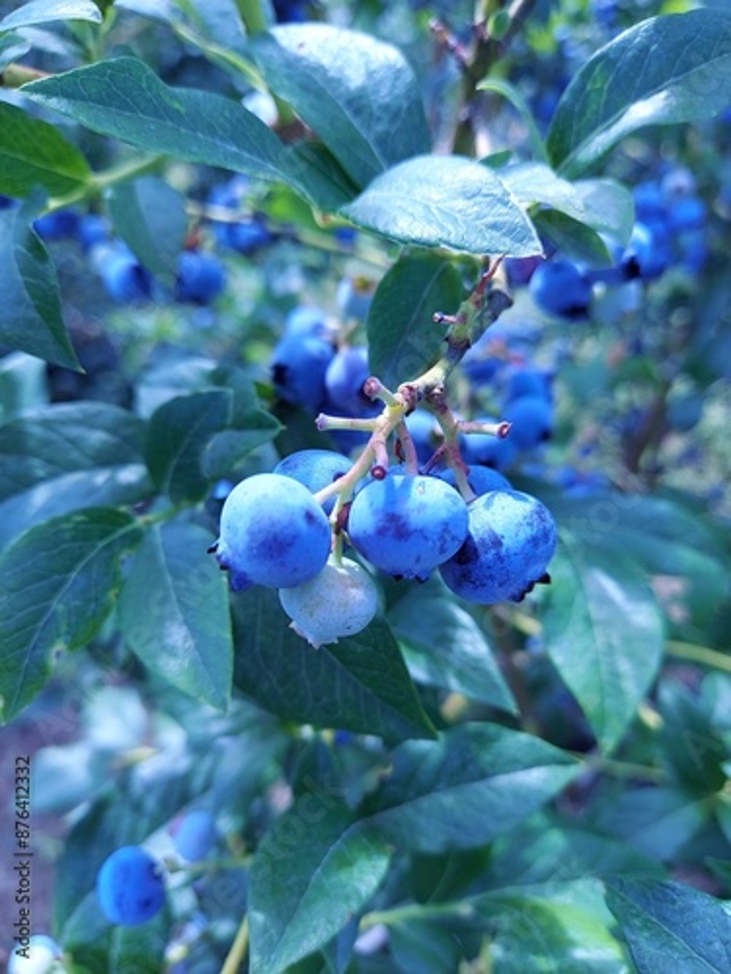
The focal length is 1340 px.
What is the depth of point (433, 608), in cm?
25.6
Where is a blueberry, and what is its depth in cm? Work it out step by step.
Location: (408, 524)
Edge pixels: (347, 528), (466, 521)
Size in the image = √((466 - 347)² + (528 - 521)²) = 119 px
Actual size ≈ 1.5 cm
Depth = focal length × actual size / size in the image = 1340 × 1.5 / 119 = 16.9 cm
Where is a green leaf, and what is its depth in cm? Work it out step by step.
Location: (188, 127)
Edge pixels: (28, 84), (351, 189)
Size in the image = √((351 - 28)² + (189 - 84)²) = 340 px
Actual size ≈ 4.8 cm
Depth = focal length × actual size / size in the image = 1340 × 4.8 / 340 = 18.9 cm
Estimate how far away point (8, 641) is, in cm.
20.0
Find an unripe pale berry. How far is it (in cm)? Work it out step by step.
Location: (332, 602)
Edge pixels: (293, 622), (375, 583)
Size in the image = √((375 - 293)² + (622 - 583)²) = 91 px
Actual size ≈ 1.2 cm
Depth = focal length × actual size / size in the image = 1340 × 1.2 / 91 = 17.7 cm
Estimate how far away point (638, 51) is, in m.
0.208
